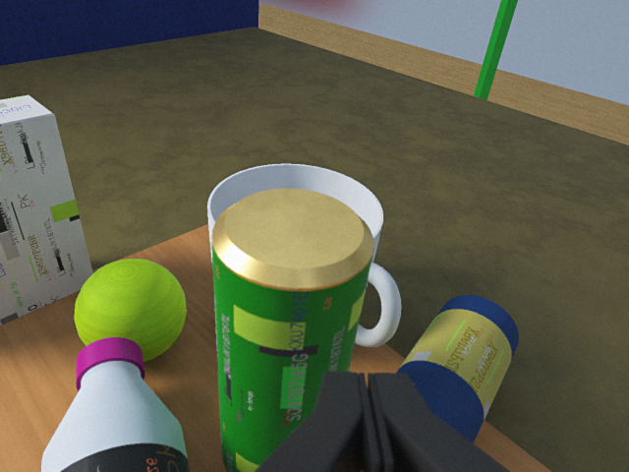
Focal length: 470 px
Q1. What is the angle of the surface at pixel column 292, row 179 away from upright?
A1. 1°.

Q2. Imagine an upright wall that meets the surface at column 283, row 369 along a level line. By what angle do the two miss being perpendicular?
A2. 90°.

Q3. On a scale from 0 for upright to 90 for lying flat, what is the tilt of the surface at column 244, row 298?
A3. 0°.

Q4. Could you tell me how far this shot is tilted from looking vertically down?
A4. 54°.

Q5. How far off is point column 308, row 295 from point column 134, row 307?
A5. 13.1 centimeters.

